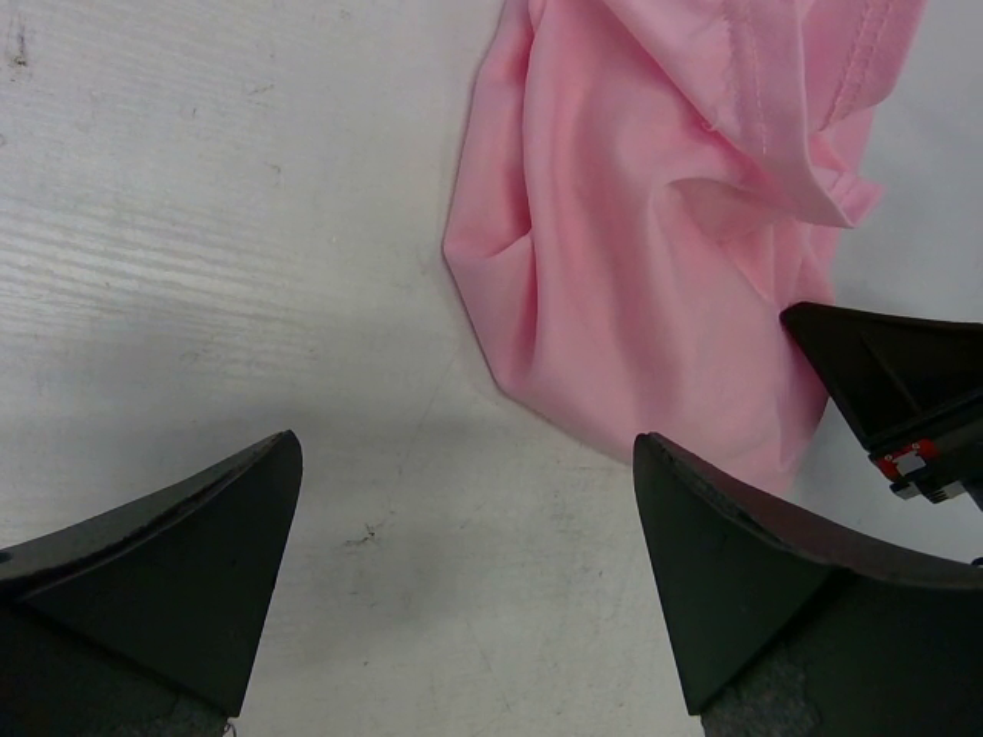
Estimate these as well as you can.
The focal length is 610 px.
claw tip to the pink fabric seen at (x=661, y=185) distance (cm): 11
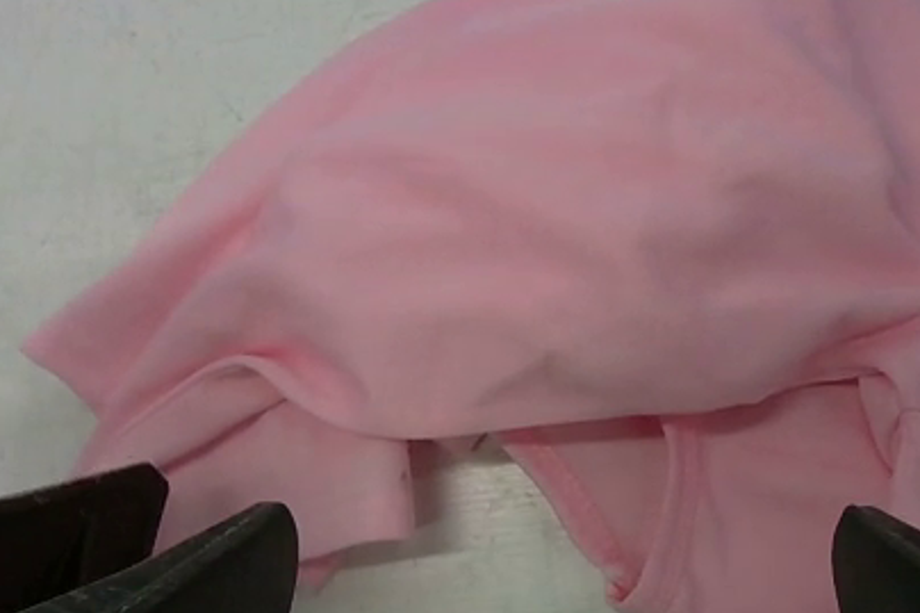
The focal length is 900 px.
claw tip to the pink cloth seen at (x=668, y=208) distance (cm): 13
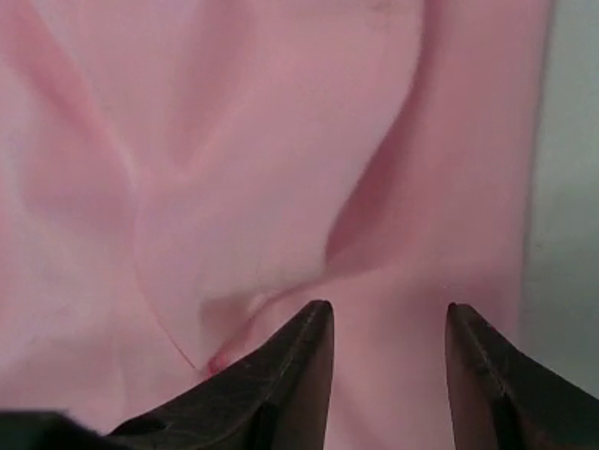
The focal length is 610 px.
claw tip to the pink fabric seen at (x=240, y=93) distance (cm): 10
